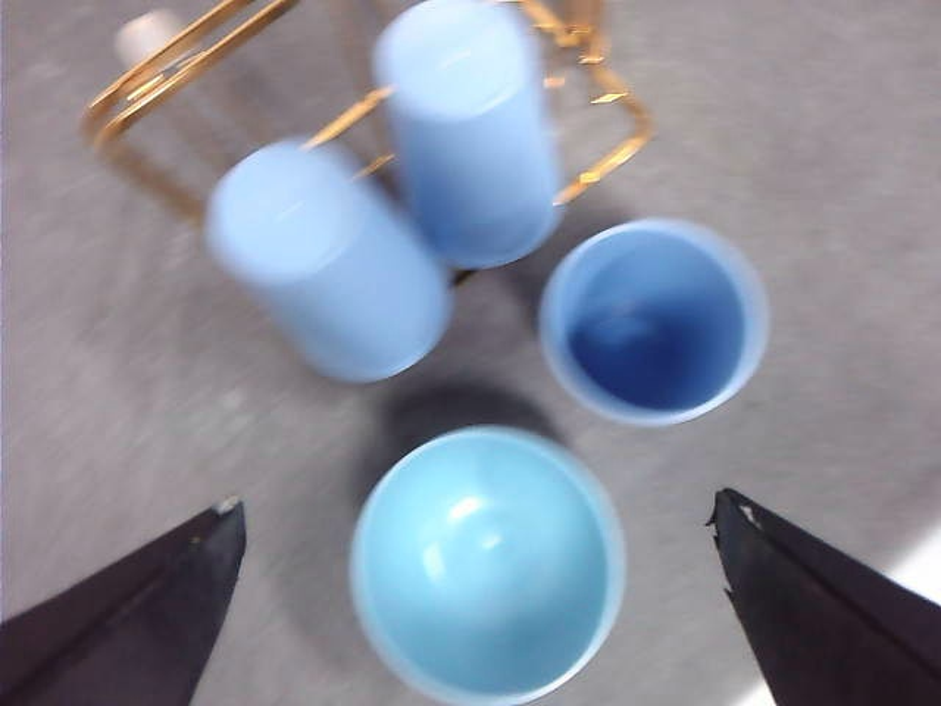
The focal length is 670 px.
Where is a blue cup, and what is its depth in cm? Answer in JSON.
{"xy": [488, 558], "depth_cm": 34.7}
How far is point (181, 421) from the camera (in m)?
0.392
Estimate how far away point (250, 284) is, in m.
0.251
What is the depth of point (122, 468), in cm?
39.0
